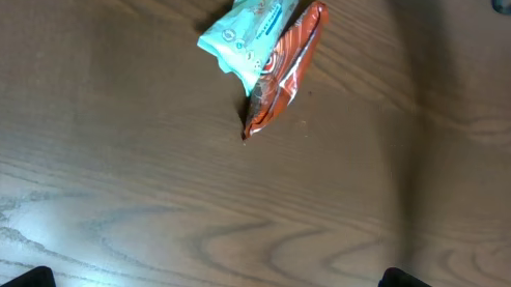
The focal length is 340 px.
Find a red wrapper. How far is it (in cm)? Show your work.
Location: (276, 89)
Edge pixels: (253, 133), (319, 2)
Size in the image = sqrt((319 - 253)**2 + (133 - 2)**2) = 147 px
Physical size ~ 15.1 cm
Distance from the camera = focal length * physical size / size in the image = 340 * 15.1 / 147 = 34.9 cm
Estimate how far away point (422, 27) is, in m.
0.462
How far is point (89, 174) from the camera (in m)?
0.336
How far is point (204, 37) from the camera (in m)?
0.328
